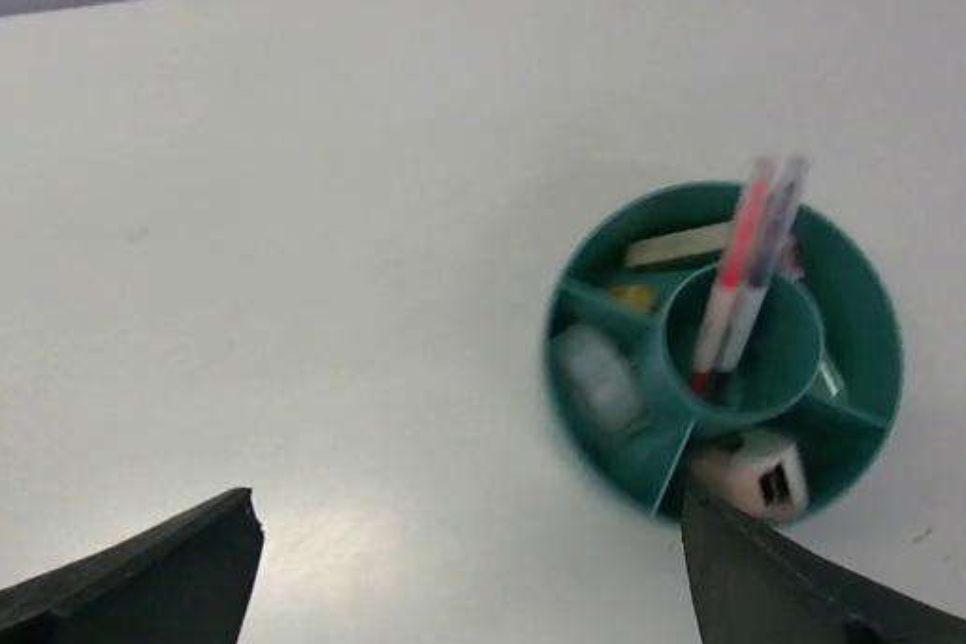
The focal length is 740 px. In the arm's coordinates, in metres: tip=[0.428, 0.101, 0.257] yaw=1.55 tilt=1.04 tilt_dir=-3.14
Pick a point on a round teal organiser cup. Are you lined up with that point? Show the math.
Round teal organiser cup: at (763, 386)
Spot straight below the gripper: (505, 529)
Error right in the picture ≈ 0.110 m
Error up in the picture ≈ 0.057 m
Picture right, in the arm's axes = (cos(yaw), sin(yaw)) = (cos(1.55), sin(1.55)) = (0.021, 1.000)
Picture up, in the arm's axes = (-sin(yaw), cos(yaw)) = (-1.000, 0.021)
Move = error right × picture right + error up × picture up = 0.110 × (0.021, 1.000) + 0.057 × (-1.000, 0.021) = (-0.055, 0.111) m
New position = tip + move = (0.428, 0.101) + (-0.055, 0.111) = (0.373, 0.212) m
Length of the move = √((-0.055)² + 0.111²) = 0.124 m
Lined up (within 0.02 m)? 0.124 ≥ 0.02, so no
